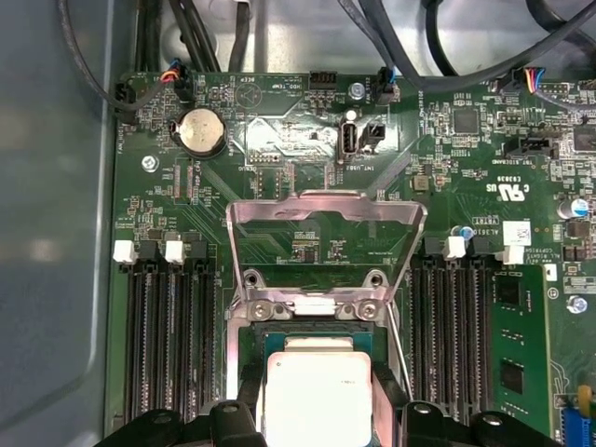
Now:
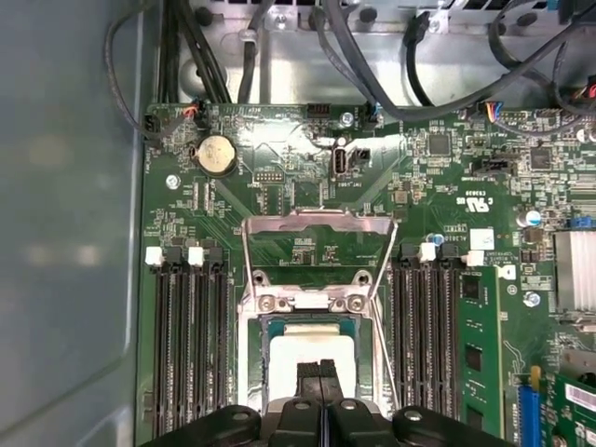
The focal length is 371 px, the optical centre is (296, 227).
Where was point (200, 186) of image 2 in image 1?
[183, 169]
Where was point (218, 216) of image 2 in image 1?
[203, 205]
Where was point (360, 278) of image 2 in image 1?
[373, 279]
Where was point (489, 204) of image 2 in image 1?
[525, 192]
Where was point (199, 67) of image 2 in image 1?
[184, 32]
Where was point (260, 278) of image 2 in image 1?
[253, 279]
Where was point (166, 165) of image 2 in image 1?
[142, 144]
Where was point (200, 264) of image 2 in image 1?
[180, 261]
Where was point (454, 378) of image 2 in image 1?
[486, 400]
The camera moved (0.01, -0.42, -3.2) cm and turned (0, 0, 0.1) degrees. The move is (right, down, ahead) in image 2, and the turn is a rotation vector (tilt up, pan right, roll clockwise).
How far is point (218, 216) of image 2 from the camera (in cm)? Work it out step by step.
Same point in image 1: (203, 205)
Lens distortion: small
With the camera's turn undone = (203, 205) rotated by (0, 0, -0.1) degrees = (203, 205)
Disparity in x = 203 - 218 = -15 px
Pixels from centre = 203 - 296 = -93 px
Depth = (focal length · move right - pixels from centre · move ahead) / disparity = (371 · 0.01 - (-93) · (-3.2)) / (-15) = (3.71 - 297.6) / (-15) = -293.89 / (-15) = 19.6 cm
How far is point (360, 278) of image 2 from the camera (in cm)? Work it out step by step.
Same point in image 1: (373, 279)
Lens distortion: small
With the camera's turn undone = (373, 279) rotated by (0, 0, -0.1) degrees = (373, 279)
Disparity in x = 373 - 360 = 13 px
Pixels from centre = 373 - 296 = 77 px
Depth = (focal length · move right - pixels from centre · move ahead) / disparity = (371 · 0.01 - 77 · (-3.2)) / 13 = (3.71 - (-246.4)) / 13 = 250.11 / 13 = 19.2 cm
